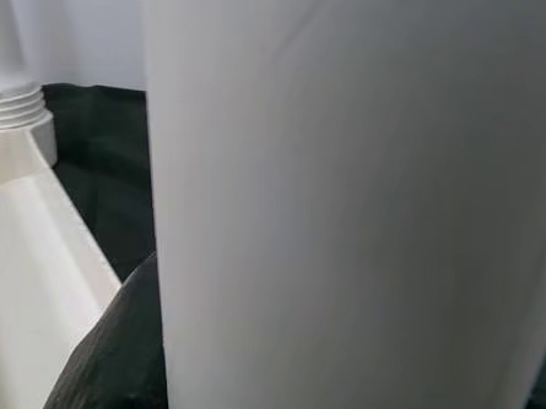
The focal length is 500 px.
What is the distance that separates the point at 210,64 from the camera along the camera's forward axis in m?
0.049

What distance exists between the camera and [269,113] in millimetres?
47

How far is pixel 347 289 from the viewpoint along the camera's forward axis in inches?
2.03

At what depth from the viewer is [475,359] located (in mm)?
56

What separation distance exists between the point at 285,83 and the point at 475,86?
17 mm

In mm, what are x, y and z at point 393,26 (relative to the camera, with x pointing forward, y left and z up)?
(42, -10, 15)

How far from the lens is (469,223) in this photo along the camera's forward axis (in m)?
0.049

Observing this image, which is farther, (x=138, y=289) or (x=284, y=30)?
(x=138, y=289)

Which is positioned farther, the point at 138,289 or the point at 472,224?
the point at 138,289

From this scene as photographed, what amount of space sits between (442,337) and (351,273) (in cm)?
1.3

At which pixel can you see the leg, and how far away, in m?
(378, 210), 0.049 m

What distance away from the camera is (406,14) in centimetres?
4.2

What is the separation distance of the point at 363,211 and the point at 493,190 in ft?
0.041

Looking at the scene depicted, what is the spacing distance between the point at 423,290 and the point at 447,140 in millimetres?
16

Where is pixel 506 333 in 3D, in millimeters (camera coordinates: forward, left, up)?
(56, -26, -15)

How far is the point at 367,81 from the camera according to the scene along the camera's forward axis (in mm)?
44

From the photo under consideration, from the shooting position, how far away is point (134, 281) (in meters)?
0.076
